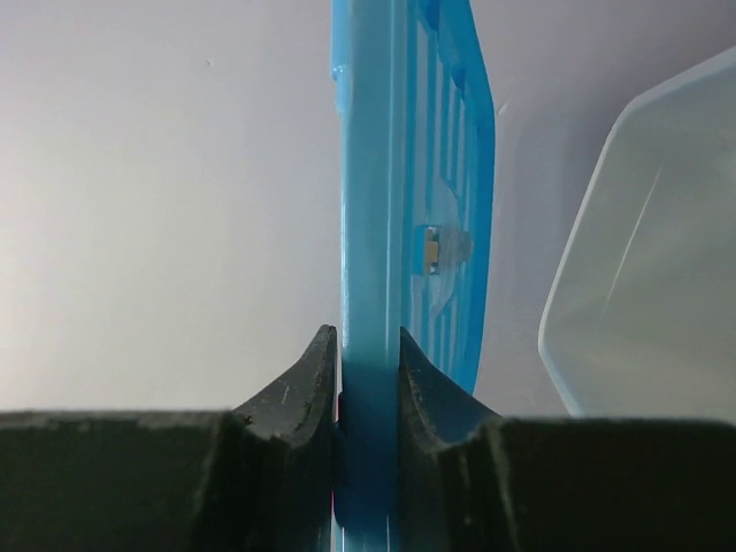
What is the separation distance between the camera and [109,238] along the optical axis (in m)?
0.520

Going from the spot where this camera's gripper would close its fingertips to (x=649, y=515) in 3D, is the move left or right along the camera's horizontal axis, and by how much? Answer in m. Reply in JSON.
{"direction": "right", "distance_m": 0.020}

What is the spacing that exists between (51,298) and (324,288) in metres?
0.345

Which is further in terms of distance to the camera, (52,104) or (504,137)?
(52,104)

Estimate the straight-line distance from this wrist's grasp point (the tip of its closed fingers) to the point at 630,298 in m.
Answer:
0.346

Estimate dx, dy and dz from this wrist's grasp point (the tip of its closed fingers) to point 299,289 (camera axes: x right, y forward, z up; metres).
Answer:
(-0.079, 0.352, 0.010)

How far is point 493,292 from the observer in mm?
469

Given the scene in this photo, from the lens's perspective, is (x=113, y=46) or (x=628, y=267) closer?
(x=628, y=267)

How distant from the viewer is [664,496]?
0.100ft

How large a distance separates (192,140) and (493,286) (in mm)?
360

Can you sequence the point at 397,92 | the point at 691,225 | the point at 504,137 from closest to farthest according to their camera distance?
1. the point at 397,92
2. the point at 691,225
3. the point at 504,137

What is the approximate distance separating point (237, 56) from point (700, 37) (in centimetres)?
44.2

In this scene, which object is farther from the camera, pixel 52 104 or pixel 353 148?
pixel 52 104

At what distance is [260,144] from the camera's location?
0.479 meters

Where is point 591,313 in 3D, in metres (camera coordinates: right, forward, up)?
(0.201, 0.412, -0.030)

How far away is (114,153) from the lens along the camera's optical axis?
0.502 metres

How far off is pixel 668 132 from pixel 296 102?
0.353 meters

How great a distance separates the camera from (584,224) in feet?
1.353

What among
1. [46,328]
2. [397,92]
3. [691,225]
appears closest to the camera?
[397,92]

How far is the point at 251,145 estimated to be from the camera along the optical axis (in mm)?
481

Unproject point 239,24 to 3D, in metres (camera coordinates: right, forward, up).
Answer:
(-0.137, 0.460, 0.264)

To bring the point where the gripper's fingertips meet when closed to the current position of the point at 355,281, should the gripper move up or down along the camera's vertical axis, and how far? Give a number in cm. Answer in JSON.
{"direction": "up", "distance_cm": 1.9}

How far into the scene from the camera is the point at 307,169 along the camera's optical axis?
18.78 inches

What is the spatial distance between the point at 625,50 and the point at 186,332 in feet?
1.778

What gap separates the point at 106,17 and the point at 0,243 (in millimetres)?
295

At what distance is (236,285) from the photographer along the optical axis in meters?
0.510

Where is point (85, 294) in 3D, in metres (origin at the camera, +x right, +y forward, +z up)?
(-0.346, 0.538, -0.017)
